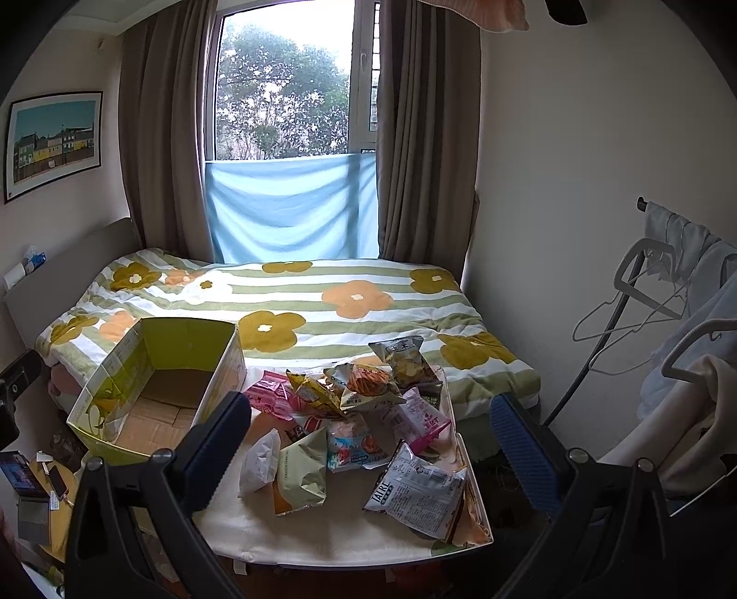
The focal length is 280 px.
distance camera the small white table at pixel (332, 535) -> About 11.5 inches
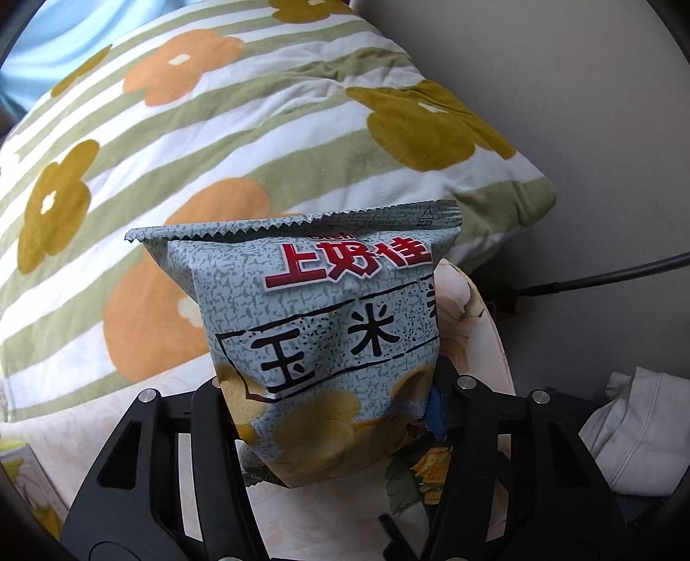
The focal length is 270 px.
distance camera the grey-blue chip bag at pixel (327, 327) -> About 2.7 inches
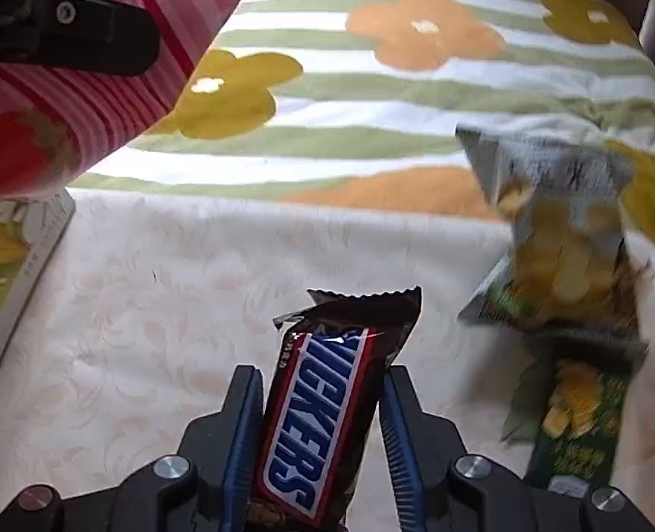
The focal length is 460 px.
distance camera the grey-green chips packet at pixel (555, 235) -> About 7.9 inches
